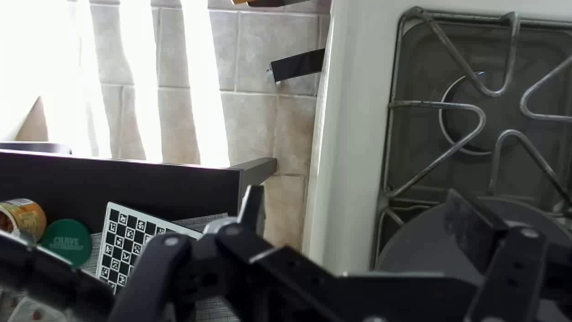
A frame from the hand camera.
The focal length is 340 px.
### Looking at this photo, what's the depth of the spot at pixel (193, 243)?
0.113 m.

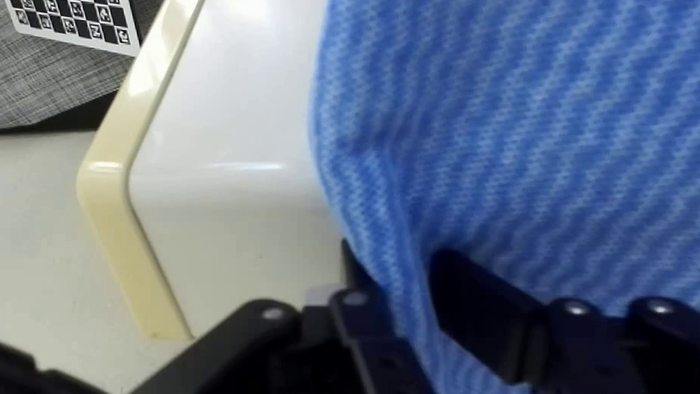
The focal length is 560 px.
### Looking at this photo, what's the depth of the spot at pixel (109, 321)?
0.439 m.

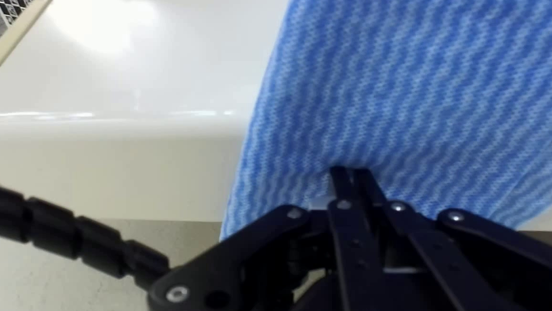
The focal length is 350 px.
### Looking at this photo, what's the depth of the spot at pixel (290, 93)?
0.144 m.

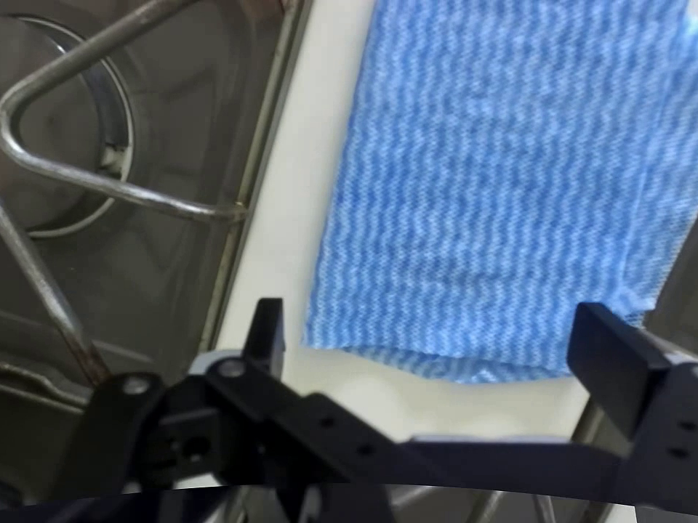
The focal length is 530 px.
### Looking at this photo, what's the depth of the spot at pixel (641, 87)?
0.214 m.

